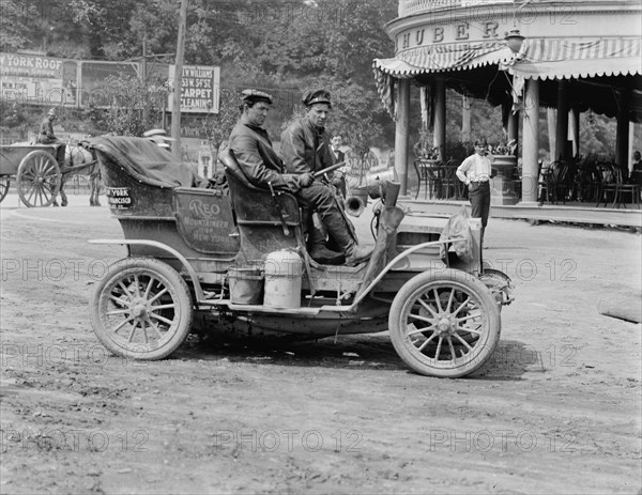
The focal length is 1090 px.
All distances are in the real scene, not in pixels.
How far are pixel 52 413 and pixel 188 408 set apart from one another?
2.64 feet

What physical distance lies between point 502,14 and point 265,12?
36851 millimetres

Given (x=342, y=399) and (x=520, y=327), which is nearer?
(x=342, y=399)

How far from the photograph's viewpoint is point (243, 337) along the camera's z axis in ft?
28.0

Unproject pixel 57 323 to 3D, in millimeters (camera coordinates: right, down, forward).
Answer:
(-2386, 687, 9859)

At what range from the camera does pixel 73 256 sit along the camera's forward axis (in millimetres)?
14570

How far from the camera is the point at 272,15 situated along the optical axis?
59.1 m

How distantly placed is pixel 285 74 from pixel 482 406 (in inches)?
2008

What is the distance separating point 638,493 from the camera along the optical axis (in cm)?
534

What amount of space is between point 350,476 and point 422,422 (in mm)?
1239

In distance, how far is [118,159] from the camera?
27.3 feet

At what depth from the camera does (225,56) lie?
56.8m

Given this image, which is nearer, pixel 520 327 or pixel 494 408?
pixel 494 408

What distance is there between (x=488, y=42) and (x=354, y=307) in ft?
52.5

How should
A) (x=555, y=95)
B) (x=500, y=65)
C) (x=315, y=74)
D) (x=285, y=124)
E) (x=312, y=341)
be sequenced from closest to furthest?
(x=312, y=341) → (x=500, y=65) → (x=555, y=95) → (x=285, y=124) → (x=315, y=74)

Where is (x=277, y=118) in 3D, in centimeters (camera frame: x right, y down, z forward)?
(-213, -635, 5347)

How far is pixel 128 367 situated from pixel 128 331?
4.26 ft

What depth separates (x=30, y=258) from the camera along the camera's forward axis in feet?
46.8

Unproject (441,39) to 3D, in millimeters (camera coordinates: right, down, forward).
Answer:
(2647, -4589, 23969)

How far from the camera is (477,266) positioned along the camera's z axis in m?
8.21

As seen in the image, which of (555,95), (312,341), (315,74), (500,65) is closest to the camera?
(312,341)

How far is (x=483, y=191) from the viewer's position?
1636 cm
